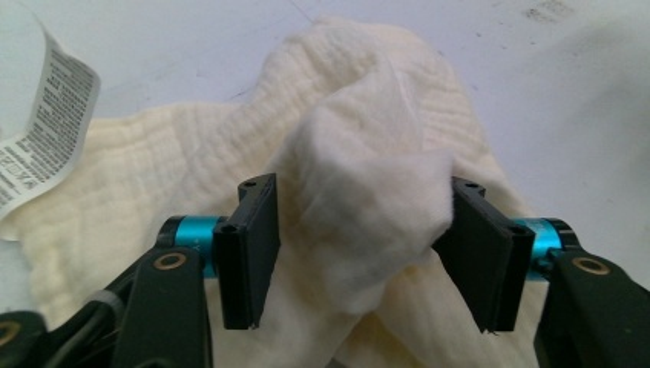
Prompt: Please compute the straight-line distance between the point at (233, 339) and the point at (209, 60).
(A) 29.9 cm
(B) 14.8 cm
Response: B

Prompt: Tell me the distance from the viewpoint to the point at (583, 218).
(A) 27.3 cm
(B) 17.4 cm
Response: B

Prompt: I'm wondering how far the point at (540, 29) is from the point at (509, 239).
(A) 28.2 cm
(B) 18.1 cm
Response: A

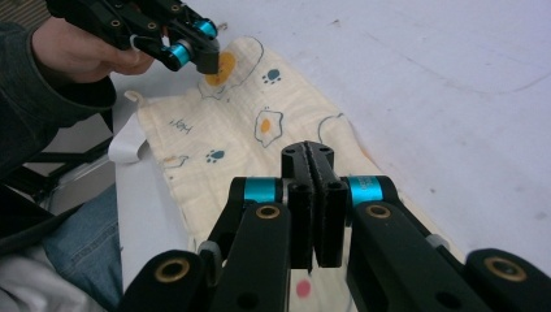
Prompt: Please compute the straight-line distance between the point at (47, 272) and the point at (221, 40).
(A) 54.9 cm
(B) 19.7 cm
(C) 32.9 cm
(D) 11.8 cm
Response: C

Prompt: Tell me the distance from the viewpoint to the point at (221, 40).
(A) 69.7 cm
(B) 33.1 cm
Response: B

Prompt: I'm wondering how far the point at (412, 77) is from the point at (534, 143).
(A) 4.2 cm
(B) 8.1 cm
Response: B

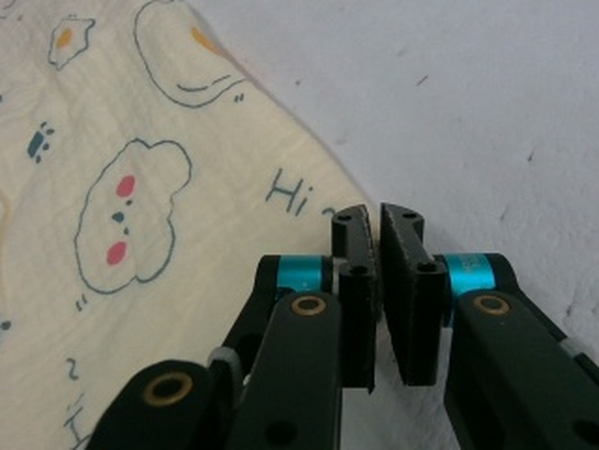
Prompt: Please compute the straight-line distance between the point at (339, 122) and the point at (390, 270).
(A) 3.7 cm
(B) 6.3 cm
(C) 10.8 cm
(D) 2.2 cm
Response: B

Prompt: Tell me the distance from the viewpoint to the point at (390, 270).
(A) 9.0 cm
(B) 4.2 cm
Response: A

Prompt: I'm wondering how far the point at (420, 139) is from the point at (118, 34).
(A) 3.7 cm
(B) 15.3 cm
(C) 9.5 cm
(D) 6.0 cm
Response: B

